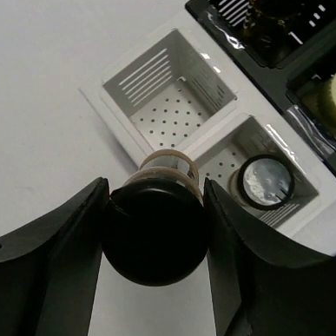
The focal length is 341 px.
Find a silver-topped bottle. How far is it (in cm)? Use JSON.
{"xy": [266, 181], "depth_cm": 24.9}
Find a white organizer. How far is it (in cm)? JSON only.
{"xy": [120, 74], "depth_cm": 27.2}
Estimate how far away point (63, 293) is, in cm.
8.7
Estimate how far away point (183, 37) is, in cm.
26.6
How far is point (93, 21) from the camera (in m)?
0.419
